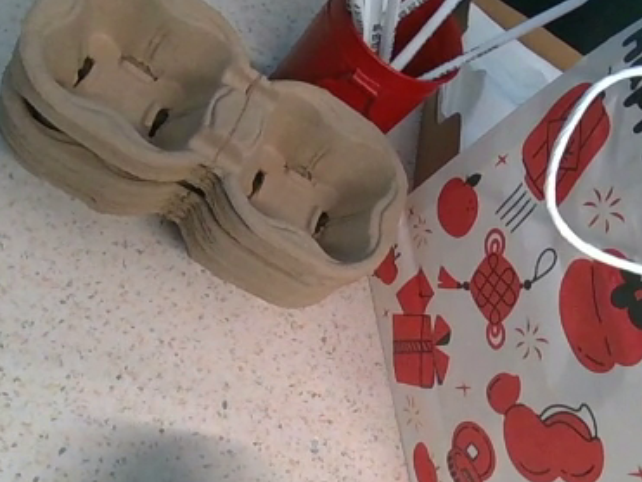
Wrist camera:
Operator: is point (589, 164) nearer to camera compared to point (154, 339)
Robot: yes
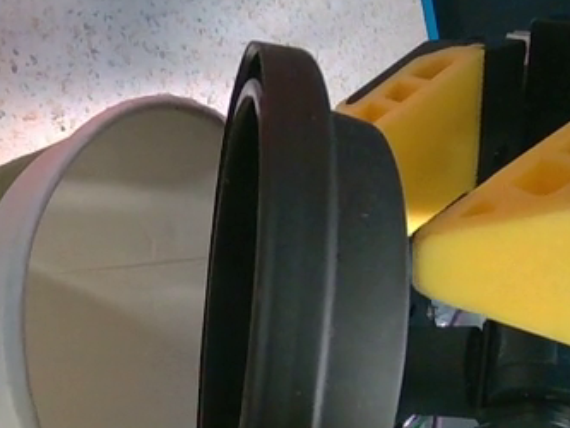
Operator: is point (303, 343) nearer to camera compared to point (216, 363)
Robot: yes
